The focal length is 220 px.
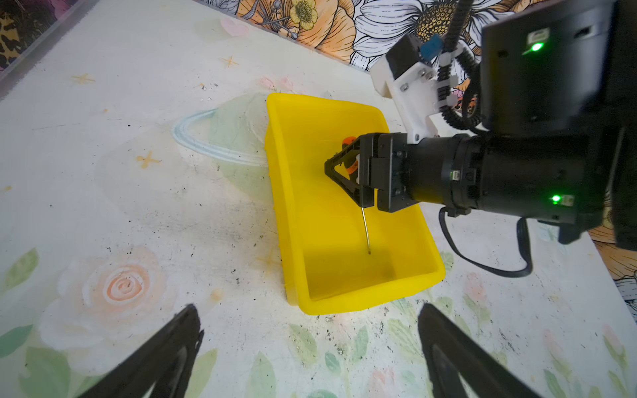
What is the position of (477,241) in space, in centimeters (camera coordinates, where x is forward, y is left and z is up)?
(40.7, -30.3, -8.5)

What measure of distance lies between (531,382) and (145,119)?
63.1 centimetres

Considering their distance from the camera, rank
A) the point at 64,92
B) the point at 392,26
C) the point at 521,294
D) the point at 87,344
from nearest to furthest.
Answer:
the point at 87,344
the point at 64,92
the point at 521,294
the point at 392,26

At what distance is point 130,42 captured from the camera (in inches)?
13.23

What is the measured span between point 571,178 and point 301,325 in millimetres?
249

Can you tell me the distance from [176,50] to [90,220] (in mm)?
276

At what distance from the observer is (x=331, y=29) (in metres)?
0.491

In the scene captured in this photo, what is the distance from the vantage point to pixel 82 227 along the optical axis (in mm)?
221

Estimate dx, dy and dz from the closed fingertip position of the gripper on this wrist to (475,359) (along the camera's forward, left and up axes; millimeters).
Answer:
(-28, -49, 5)

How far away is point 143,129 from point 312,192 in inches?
9.06

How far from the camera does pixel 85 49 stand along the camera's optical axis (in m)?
0.305

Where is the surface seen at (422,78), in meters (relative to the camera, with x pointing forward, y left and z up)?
(0.198, -0.098, 0.094)

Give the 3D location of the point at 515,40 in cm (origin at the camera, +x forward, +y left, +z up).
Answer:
(11.9, -10.9, 7.6)

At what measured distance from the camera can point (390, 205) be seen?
0.201 meters

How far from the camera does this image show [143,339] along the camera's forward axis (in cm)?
20.1

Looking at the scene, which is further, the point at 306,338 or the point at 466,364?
the point at 306,338

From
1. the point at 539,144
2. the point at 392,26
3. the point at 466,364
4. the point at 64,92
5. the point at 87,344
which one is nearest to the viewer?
the point at 466,364

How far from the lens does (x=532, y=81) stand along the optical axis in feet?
0.400

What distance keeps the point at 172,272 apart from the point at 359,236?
0.759ft

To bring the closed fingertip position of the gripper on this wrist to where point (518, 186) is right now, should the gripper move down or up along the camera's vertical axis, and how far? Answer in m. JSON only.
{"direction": "up", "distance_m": 0.054}

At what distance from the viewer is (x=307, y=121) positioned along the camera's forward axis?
32.9cm

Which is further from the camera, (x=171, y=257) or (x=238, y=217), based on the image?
(x=238, y=217)

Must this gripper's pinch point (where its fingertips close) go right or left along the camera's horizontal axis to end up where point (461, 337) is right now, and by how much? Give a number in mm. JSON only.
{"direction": "right", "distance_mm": 50}

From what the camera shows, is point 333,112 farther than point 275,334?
Yes

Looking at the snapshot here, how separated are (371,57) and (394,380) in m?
0.576

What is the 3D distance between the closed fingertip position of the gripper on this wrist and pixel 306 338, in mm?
181

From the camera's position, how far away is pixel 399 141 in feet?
0.657
